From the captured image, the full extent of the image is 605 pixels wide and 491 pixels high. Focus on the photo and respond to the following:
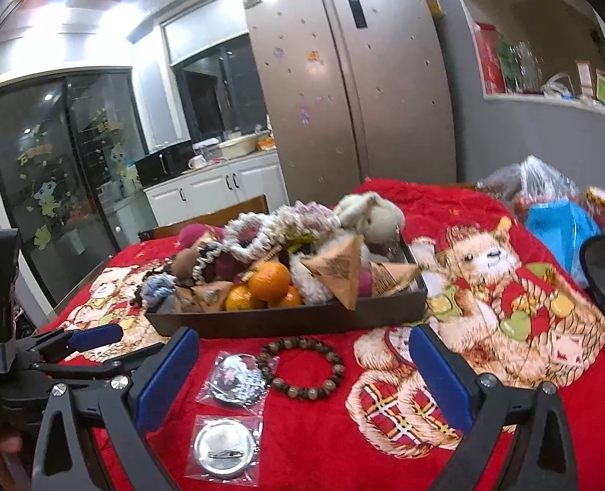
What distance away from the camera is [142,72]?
1667mm

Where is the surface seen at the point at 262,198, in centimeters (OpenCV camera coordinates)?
(-10.2, -12.0, 63.6)

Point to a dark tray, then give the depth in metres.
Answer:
(287,318), 0.227 metres

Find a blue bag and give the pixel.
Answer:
(563, 233)

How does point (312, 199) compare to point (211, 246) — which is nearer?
point (211, 246)

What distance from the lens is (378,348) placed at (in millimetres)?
202

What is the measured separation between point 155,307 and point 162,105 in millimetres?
2389

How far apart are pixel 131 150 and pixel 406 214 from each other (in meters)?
2.467

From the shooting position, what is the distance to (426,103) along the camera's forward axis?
94.5 centimetres

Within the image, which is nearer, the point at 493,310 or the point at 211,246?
the point at 493,310

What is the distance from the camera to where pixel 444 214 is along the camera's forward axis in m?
0.374

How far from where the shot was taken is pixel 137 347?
25.8cm

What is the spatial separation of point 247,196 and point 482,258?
1.697 metres

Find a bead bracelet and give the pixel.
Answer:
(301,367)

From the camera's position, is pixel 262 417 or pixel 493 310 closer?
pixel 262 417

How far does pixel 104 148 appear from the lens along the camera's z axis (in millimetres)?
1533

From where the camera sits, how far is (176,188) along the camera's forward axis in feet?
6.007

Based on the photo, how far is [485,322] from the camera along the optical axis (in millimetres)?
188

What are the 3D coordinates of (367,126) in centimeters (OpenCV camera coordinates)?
(30.2, -56.0, 106.1)

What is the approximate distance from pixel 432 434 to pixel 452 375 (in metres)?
0.108
